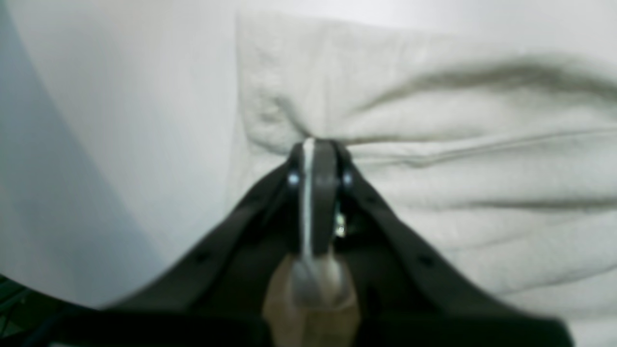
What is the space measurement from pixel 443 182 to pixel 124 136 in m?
0.15

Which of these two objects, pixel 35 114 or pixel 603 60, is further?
pixel 35 114

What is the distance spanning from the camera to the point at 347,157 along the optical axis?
10.6 cm

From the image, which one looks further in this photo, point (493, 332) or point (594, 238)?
point (594, 238)

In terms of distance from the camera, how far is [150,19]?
0.12 meters

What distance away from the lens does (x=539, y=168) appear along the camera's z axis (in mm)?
106

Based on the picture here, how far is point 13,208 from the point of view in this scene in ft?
0.49

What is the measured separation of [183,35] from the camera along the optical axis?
0.12m

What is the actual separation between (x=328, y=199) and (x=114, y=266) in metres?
0.13

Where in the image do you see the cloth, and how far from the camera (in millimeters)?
[433,144], 110 millimeters

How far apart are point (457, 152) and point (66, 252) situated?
0.21m

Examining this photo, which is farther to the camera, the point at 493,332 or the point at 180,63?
the point at 180,63

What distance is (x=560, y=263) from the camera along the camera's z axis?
0.360ft

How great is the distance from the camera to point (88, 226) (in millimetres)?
143

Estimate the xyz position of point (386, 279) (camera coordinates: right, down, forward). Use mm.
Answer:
(19, 27, 69)

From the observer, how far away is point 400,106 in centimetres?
10.9

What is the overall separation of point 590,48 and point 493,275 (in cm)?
9.7

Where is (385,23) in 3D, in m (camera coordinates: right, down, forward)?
(0.028, -0.061, 0.104)
